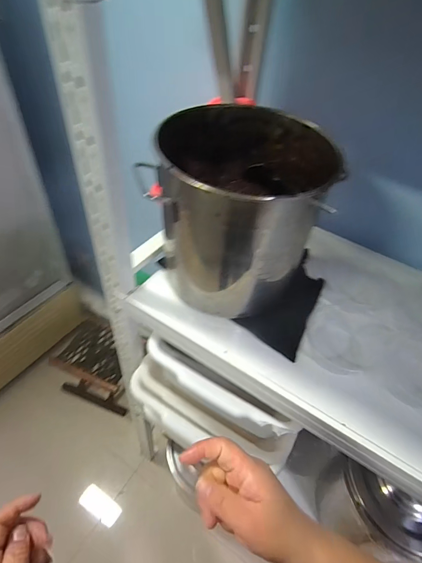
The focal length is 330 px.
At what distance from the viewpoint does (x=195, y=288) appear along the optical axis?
0.534m

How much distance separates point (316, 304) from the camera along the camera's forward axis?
58.7cm

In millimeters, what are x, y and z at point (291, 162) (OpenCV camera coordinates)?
(122, -180, 502)

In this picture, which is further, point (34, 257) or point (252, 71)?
point (34, 257)

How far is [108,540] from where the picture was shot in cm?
117.6

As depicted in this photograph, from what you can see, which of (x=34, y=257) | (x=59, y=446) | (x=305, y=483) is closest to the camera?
(x=305, y=483)

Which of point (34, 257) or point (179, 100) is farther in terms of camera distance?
point (34, 257)

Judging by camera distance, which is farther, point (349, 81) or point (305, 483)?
point (305, 483)

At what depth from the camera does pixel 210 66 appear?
542mm

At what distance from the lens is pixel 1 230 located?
1.062 m

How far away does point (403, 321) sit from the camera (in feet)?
1.852

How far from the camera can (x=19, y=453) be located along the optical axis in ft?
4.973

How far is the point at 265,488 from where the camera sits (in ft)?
0.948

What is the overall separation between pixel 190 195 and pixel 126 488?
1.247 meters

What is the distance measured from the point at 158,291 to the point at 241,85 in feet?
1.357

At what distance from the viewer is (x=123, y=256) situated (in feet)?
1.660

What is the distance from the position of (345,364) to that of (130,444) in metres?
1.094

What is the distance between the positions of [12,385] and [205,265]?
4.447 ft

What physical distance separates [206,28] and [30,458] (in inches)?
70.71

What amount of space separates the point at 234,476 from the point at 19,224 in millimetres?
1099

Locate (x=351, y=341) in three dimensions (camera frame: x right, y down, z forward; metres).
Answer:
(0.229, 0.097, 0.540)

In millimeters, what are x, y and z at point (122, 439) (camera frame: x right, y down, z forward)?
(-364, 648, 1359)

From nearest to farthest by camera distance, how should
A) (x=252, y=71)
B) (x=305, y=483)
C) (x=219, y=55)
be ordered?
1. (x=219, y=55)
2. (x=252, y=71)
3. (x=305, y=483)
